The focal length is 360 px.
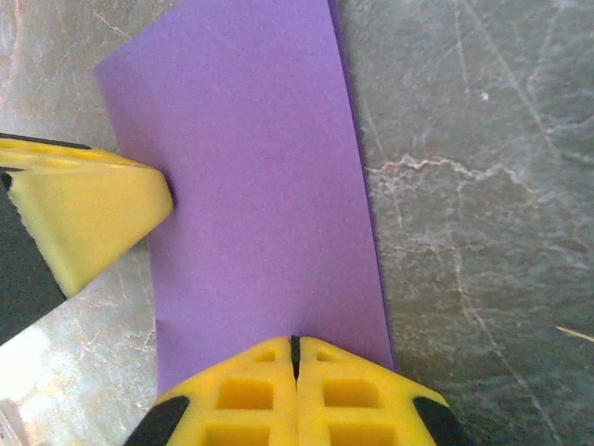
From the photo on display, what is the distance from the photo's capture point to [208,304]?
0.115m

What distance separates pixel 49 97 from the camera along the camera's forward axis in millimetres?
172

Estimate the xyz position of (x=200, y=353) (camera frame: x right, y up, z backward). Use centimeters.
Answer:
(-3.4, -4.6, -12.3)

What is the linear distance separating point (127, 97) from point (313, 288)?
90 mm

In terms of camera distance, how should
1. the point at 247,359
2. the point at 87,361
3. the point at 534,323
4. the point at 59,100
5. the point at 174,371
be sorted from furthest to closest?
the point at 87,361
the point at 59,100
the point at 174,371
the point at 247,359
the point at 534,323

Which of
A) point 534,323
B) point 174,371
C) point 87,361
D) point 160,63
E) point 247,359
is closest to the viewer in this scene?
point 534,323

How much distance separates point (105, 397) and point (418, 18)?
243 millimetres

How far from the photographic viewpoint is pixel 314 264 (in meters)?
0.084

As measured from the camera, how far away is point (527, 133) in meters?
0.053

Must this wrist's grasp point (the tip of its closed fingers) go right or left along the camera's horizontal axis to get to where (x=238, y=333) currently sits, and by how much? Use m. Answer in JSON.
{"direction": "left", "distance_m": 0.019}

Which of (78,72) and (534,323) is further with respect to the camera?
(78,72)

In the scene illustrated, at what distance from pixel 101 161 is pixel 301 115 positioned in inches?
2.75

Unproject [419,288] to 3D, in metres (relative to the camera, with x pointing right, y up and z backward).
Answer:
(0.023, -0.013, -0.070)

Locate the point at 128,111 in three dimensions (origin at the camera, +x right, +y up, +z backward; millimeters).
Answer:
(-58, 36, -122)

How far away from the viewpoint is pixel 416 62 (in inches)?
2.43

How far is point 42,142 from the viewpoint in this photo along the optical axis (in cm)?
12.3

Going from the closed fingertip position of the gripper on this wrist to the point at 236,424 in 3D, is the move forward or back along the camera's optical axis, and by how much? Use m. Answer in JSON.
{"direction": "back", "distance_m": 0.035}

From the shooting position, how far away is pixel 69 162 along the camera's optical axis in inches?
4.04

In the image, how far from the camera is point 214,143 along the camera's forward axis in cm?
9.7

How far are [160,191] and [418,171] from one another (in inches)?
3.09

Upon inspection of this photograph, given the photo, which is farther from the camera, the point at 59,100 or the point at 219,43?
the point at 59,100

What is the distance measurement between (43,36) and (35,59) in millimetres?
17

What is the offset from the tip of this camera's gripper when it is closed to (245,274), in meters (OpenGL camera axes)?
(-0.016, 0.020, -0.007)

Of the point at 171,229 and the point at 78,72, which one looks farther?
the point at 78,72

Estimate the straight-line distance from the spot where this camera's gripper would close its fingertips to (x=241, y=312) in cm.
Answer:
2.2

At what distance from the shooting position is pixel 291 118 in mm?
79

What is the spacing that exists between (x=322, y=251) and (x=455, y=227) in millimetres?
29
